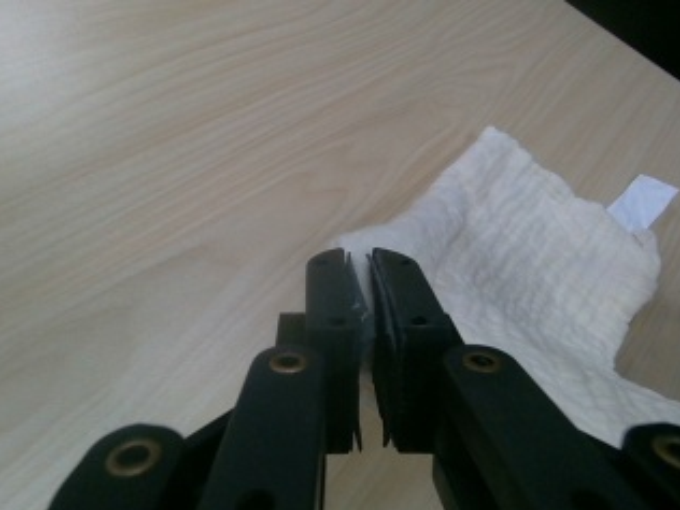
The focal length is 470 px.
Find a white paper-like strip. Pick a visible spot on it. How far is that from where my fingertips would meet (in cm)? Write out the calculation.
Where the fingertips would meet: pixel (354, 289), depth: about 11.4 cm
White paper-like strip: pixel (644, 199), depth: about 34.6 cm
Ahead = object depth - fingertip depth = 34.6 - 11.4 = 23.2 cm
Right of the fingertips: about 23.7 cm
Down from the fingertips: about -5.2 cm
Distance = sqrt(ahead^2 + right^2 + down^2) = sqrt(23.2^2 + 23.7^2 + (-5.2)^2) = 33.6 cm
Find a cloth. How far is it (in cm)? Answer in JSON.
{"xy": [541, 274], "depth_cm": 26.5}
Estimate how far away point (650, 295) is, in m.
0.29
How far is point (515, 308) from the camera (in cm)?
24.8
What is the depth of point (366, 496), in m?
0.18
